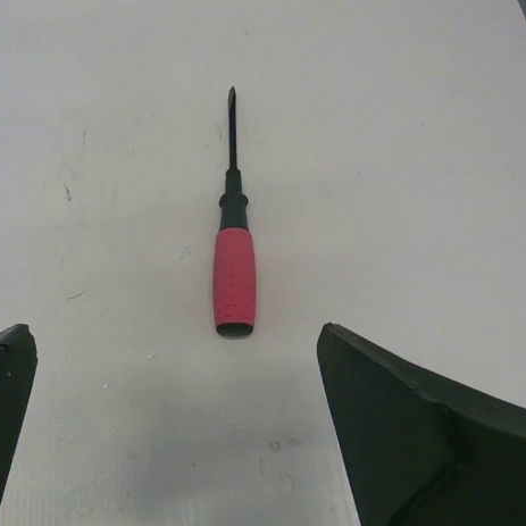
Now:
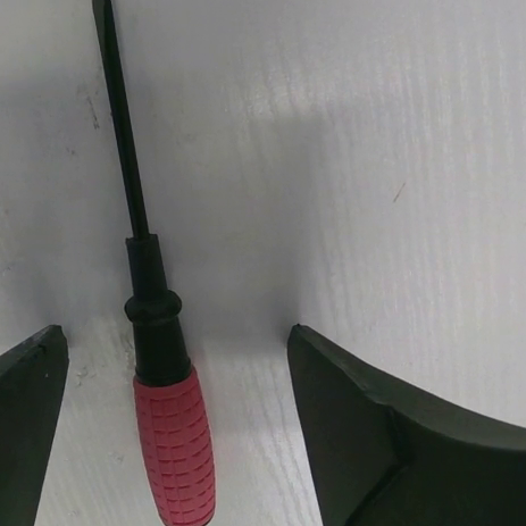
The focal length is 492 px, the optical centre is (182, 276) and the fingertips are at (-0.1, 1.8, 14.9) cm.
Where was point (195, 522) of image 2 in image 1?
[239, 316]
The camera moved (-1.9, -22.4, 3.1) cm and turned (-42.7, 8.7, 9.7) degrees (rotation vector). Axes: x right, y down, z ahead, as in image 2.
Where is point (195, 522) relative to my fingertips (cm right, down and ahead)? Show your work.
In image 1: (239, 316)
Lens distortion: small
With the camera's turn undone = (239, 316) rotated by (42.7, -8.7, -9.7) degrees = (135, -113)
Parallax in y = -113 - 522 = -635 px
Pixels from centre = -113 - 276 = -389 px
Depth = (focal length · move down - pixels from centre · move ahead) / parallax = (492 · (-22.4) - (-389) · 3.1) / (-635) = (-11020.8 - (-1205.9)) / (-635) = -9814.9 / (-635) = 15.5 cm
Right of the camera = (x - centre x) · depth / focal length = (195 - 182) · 15.5 / 492 = 0.4 cm
Down from the camera = (y - centre y) · depth / focal length = (522 - 276) · 15.5 / 492 = 7.8 cm
Offset = (right, down, depth) - fingertips = (0.4, 7.8, 15.5) - (-0.1, 1.8, 14.9) = (0.5, 6.0, 0.6) cm
Would the fingertips close on that exact spot? no
